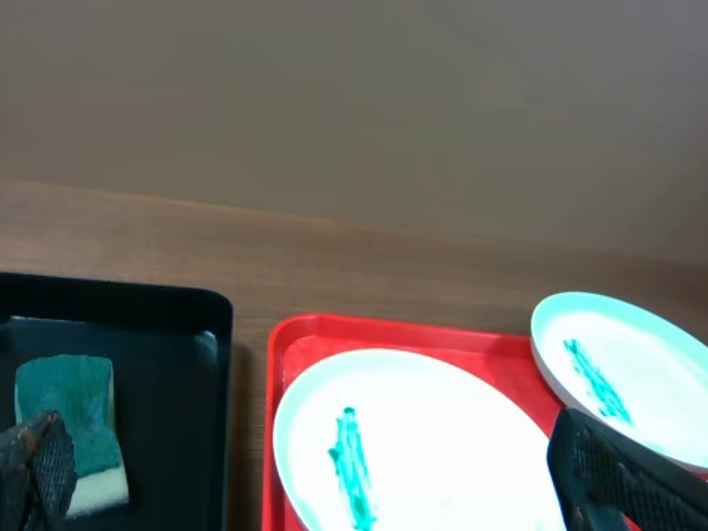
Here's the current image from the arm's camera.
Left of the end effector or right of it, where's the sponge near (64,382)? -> left
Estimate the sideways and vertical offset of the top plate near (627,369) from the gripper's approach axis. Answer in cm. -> right: 28.0 centimeters / down: 19.5 centimeters
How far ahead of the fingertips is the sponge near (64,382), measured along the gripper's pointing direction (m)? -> ~0.147 meters
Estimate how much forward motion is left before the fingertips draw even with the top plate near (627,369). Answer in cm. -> ~26.8 centimeters
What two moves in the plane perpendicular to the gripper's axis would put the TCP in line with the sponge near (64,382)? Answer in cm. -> left: 14.3 centimeters / down: 10.9 centimeters
